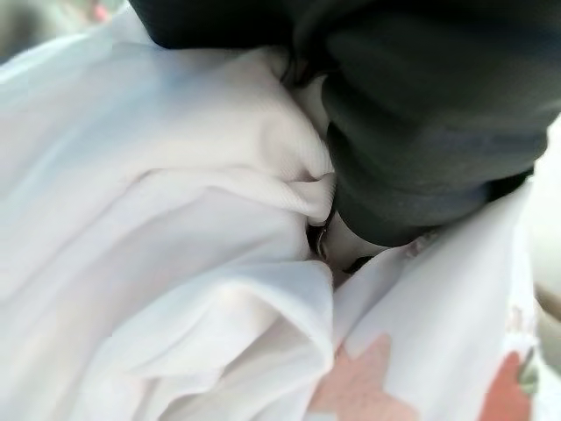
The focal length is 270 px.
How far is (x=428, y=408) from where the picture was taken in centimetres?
7.1

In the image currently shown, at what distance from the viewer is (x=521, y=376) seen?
7.9 cm

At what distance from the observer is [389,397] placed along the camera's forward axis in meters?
0.071

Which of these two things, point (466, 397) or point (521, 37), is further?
point (466, 397)

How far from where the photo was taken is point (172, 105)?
0.075 metres

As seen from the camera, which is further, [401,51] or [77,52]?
[77,52]

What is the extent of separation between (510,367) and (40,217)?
0.143 meters

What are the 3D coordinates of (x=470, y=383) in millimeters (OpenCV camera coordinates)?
(49, 42, 73)

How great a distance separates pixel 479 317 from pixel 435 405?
2.6 centimetres

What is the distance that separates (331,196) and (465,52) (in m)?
0.041

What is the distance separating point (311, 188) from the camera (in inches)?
2.87

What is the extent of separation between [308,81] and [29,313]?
10.4 centimetres

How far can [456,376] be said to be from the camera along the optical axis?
0.073 meters

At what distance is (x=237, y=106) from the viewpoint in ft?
0.230

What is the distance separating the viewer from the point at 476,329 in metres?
0.074

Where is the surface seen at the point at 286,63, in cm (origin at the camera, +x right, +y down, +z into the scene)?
(0.0, -4.3, 7.3)

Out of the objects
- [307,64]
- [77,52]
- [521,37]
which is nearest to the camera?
[521,37]

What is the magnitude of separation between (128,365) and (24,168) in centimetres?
7.0

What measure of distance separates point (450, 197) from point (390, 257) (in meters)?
0.025

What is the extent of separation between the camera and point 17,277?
8.1cm

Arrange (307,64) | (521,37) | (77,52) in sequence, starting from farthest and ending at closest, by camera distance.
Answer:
(77,52) > (307,64) > (521,37)

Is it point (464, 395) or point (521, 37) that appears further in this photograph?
point (464, 395)

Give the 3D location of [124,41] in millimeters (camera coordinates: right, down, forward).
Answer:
(-57, -64, 95)
